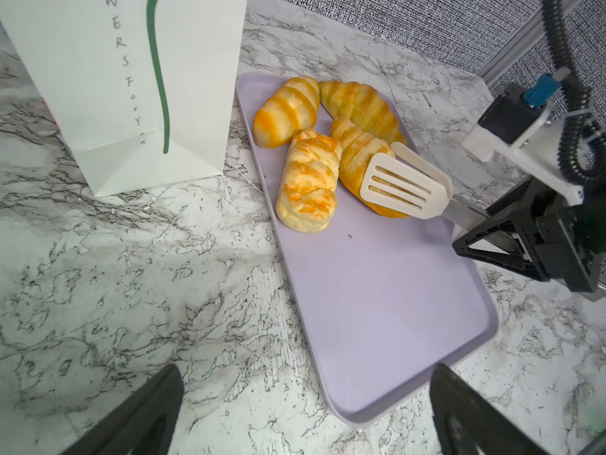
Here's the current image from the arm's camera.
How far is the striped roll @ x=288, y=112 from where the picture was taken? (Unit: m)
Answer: About 0.292m from the camera.
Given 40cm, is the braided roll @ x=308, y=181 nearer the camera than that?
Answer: Yes
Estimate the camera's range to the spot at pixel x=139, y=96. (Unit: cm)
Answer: Close to 16.3cm.
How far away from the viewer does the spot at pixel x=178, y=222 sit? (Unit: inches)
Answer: Somewhere near 9.1in.
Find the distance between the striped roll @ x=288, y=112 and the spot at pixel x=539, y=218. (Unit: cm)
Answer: That's roughly 24.7cm.
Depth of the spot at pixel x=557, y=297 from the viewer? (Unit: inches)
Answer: Estimated at 16.6in.
